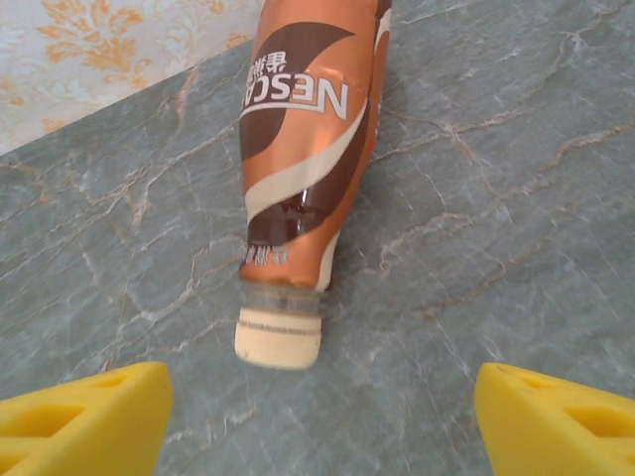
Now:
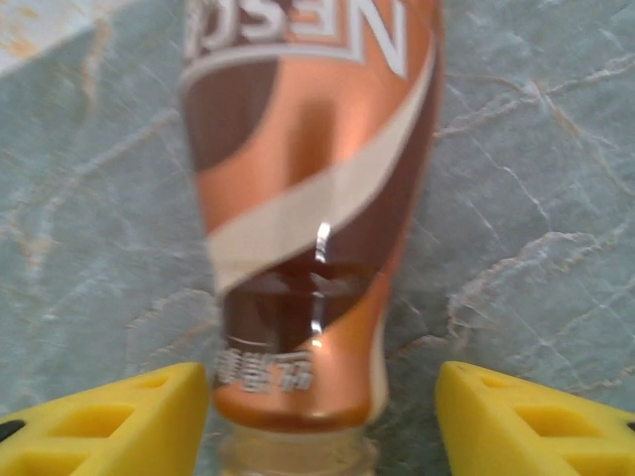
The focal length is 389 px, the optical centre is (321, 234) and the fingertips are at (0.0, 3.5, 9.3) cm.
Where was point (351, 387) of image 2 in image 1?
[308, 270]
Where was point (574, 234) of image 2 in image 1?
[459, 215]
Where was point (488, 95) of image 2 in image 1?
[422, 131]
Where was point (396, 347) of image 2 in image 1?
[348, 274]
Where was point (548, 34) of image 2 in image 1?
[463, 96]
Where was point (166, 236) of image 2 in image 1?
[219, 204]
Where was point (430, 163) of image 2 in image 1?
[382, 169]
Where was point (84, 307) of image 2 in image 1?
[166, 244]
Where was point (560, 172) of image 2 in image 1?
[456, 178]
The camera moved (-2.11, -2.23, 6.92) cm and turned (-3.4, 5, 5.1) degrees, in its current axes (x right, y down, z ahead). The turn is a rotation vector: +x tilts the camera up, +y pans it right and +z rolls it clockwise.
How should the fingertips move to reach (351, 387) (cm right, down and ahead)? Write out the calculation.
Same point in image 1: (308, 270)
Lens distortion: small
Corrected for the turn = (308, 270) rotated by (3.4, -5, -5.1) degrees = (276, 250)
Parallax in y = 250 - 387 = -137 px
Pixels from centre = 250 - 234 = 16 px
Depth = (focal length * move down - pixels from centre * move ahead) / parallax = (389 * (-2.23) - 16 * 6.92) / (-137) = (-867.47 - 110.72) / (-137) = -978.19 / (-137) = 7.1 cm
Right of the camera = (x - centre x) * depth / focal length = (351 - 321) * 7.1 / 389 = 0.5 cm
Down from the camera = (y - centre y) * depth / focal length = (387 - 234) * 7.1 / 389 = 2.8 cm
From the fingertips = (right, down, depth) - fingertips = (0.5, 2.8, 7.1) - (0.0, 3.5, 9.3) = (0.5, -0.7, -2.2) cm
Is that point where the fingertips would close? maybe
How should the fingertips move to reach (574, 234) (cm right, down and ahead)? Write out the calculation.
Same point in image 1: (459, 215)
Lens distortion: small
Corrected for the turn = (459, 215) rotated by (3.4, -5, -5.1) degrees = (419, 182)
Parallax in x = 419 - 574 = -155 px
Pixels from centre = 419 - 321 = 98 px
Depth = (focal length * move right - pixels from centre * move ahead) / parallax = (389 * (-2.11) - 98 * 6.92) / (-155) = (-820.79 - 678.16) / (-155) = -1498.95 / (-155) = 9.7 cm
Right of the camera = (x - centre x) * depth / focal length = (574 - 321) * 9.7 / 389 = 6.3 cm
Down from the camera = (y - centre y) * depth / focal length = (234 - 234) * 9.7 / 389 = 0.0 cm
From the fingertips = (right, down, depth) - fingertips = (6.3, 0.0, 9.7) - (0.0, 3.5, 9.3) = (6.3, -3.5, 0.4) cm
Is that point where the fingertips would close? no
